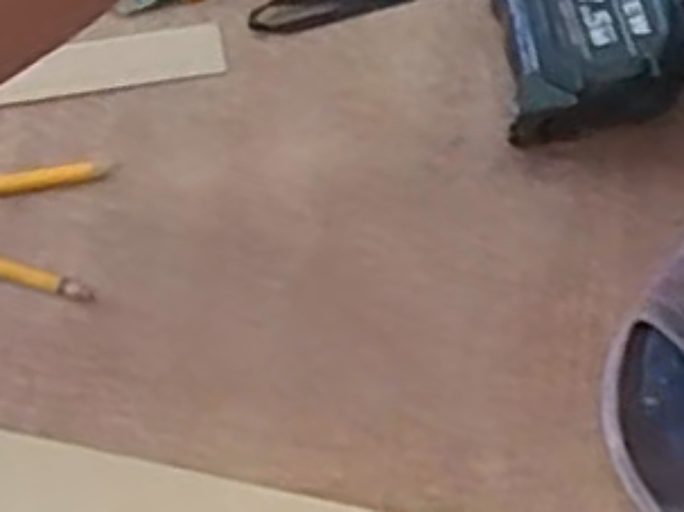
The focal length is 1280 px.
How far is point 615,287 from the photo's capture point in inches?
21.68

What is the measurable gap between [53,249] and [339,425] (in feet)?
0.473

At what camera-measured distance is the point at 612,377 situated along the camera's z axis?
52.1 cm

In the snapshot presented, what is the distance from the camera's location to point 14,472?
505mm

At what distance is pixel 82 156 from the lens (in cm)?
56.2

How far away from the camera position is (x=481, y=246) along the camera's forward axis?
0.556 m

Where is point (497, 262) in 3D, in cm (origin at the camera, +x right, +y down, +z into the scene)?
(6.6, 0.3, 55.3)

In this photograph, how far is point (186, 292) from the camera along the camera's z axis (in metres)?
0.542

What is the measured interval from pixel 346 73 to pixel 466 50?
56mm

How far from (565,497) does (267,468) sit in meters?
0.116

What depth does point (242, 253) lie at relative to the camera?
0.551 metres

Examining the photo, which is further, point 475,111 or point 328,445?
point 475,111

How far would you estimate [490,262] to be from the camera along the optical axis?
552mm

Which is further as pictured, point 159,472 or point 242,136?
point 242,136

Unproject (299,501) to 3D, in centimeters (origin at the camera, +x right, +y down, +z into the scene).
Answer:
(-1.7, 9.6, 50.6)

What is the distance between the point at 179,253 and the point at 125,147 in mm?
58

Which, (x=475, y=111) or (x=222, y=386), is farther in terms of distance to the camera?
(x=475, y=111)

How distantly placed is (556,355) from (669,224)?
80 millimetres

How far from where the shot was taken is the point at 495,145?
57.3 cm

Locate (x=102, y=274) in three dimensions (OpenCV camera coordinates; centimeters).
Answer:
(-10.2, 0.8, 54.1)

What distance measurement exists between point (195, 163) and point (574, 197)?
16.6 centimetres
